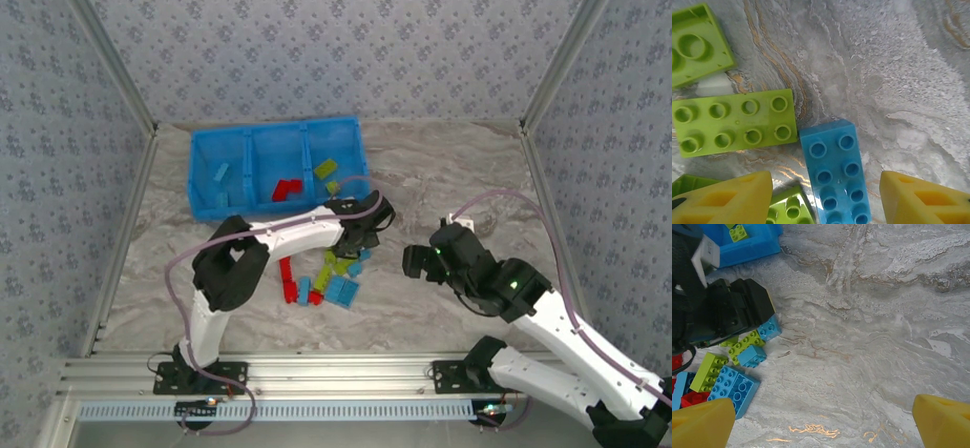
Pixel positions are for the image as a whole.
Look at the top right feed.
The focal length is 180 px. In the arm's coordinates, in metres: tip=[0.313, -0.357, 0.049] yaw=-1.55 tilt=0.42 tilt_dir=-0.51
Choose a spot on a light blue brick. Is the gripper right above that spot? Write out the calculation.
Light blue brick: pixel (835, 158)
Where the gripper would land: (823, 175)
Error right in the picture ≈ 0.007 m
Error up in the picture ≈ 0.008 m
Picture right, in the arm's axes = (cos(yaw), sin(yaw)) = (cos(-1.55), sin(-1.55)) = (0.021, -1.000)
Picture up, in the arm's axes = (-sin(yaw), cos(yaw)) = (1.000, 0.021)
Move = error right × picture right + error up × picture up = 0.007 × (0.021, -1.000) + 0.008 × (1.000, 0.021) = (0.008, -0.007) m
Target = tip + move = (0.313, -0.357) + (0.008, -0.007) = (0.321, -0.364) m
Length of the move = √(0.008² + (-0.007)²) = 0.011 m
Lined up (within 0.02 m)? 0.011 < 0.02, so yes
